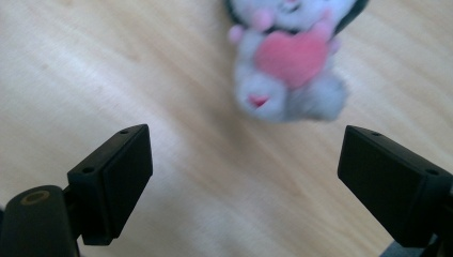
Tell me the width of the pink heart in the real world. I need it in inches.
1.0 inches
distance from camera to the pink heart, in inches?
3.8 inches
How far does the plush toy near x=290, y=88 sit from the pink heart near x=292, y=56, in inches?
0.5 inches
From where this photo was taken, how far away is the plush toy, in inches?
4.0 inches
